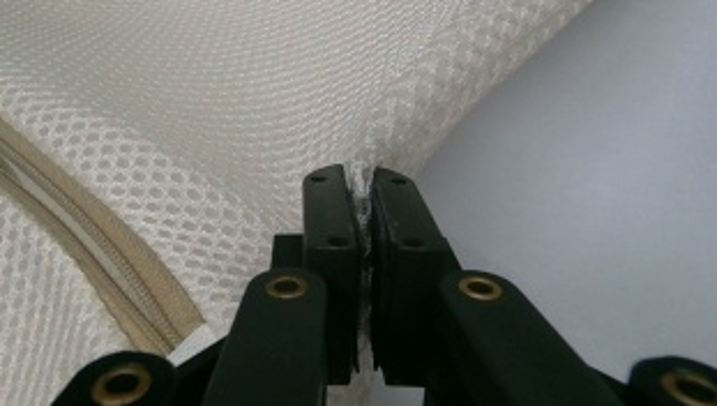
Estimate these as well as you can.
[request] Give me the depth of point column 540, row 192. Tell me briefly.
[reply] 5.7 inches or so.
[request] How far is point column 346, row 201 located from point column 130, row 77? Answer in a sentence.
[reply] I'd say 4.2 inches.
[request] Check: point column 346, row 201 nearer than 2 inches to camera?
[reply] no
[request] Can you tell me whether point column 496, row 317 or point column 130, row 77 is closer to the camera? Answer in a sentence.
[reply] Point column 496, row 317 is nearer.
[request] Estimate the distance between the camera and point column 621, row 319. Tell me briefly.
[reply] Estimated at 4.9 inches.
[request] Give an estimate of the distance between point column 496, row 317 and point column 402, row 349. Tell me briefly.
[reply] Just about 0.7 inches.
